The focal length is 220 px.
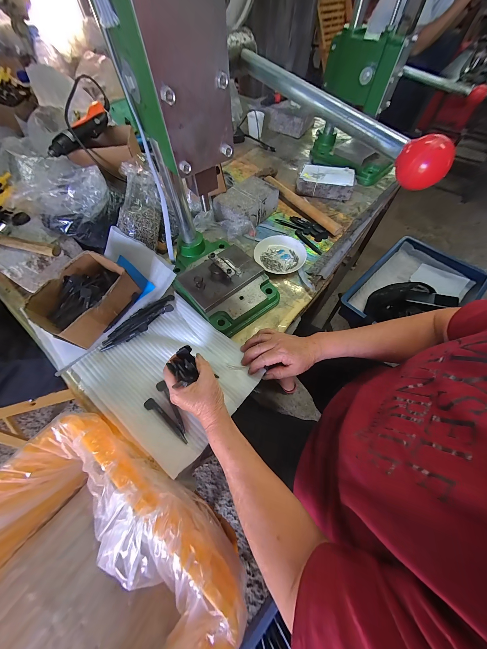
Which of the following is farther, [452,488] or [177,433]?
[177,433]

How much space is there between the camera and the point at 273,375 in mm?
370

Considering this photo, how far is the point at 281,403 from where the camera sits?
0.86m

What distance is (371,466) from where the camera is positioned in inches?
8.34

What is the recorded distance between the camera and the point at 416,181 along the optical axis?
0.556ft

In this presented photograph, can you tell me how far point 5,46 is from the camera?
0.98 metres

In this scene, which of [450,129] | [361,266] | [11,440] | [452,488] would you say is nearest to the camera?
[452,488]

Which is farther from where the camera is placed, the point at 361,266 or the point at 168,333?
the point at 361,266

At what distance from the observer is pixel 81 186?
41.7cm

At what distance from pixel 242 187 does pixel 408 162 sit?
1.489ft

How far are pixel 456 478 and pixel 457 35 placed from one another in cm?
201.5

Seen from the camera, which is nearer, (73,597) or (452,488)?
(452,488)

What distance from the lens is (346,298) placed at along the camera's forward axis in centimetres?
64.1

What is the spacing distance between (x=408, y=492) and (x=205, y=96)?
15.25 inches

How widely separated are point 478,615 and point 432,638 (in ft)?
0.10

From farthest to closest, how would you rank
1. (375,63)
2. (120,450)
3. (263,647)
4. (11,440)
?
(11,440) → (375,63) → (263,647) → (120,450)

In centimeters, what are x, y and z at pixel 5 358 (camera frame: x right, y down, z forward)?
(-54.5, 7.7, 49.6)

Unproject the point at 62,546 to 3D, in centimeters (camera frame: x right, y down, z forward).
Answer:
(-32.8, 40.3, 39.3)

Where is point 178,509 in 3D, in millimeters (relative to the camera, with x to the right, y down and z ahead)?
(-86, 246, 287)

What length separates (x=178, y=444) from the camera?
330mm

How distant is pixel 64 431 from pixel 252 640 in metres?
0.45

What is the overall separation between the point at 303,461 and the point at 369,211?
1.991ft

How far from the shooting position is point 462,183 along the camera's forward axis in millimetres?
1291
